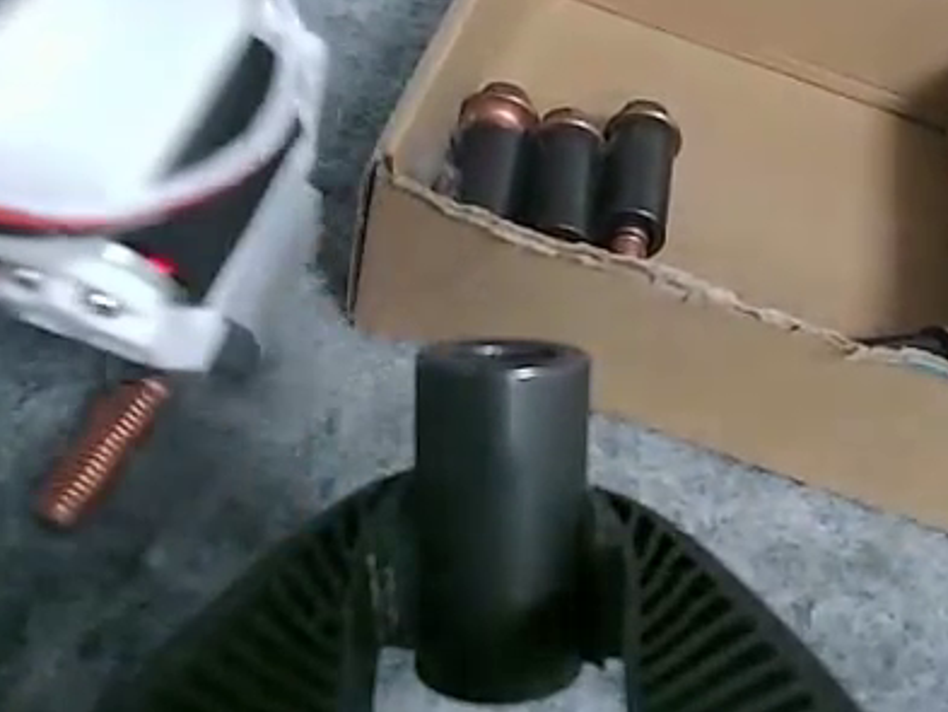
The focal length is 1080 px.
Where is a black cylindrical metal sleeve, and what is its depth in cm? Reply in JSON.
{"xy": [500, 433], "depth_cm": 11.1}
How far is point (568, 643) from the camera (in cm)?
11.5
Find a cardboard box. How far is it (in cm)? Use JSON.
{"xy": [881, 170], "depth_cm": 33.3}
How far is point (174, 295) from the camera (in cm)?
15.4
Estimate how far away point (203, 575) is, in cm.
19.8
